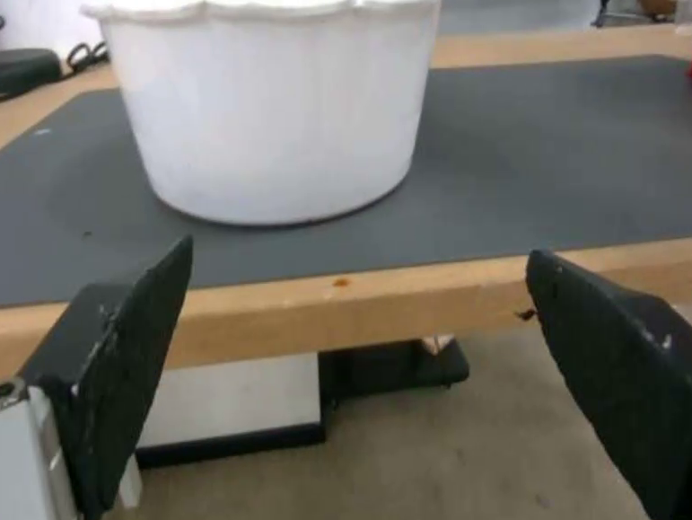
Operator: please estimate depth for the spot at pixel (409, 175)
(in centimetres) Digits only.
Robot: 32.0
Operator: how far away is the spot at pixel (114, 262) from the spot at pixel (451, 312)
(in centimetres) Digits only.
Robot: 18.4
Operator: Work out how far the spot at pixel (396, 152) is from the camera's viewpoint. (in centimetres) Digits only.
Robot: 28.2
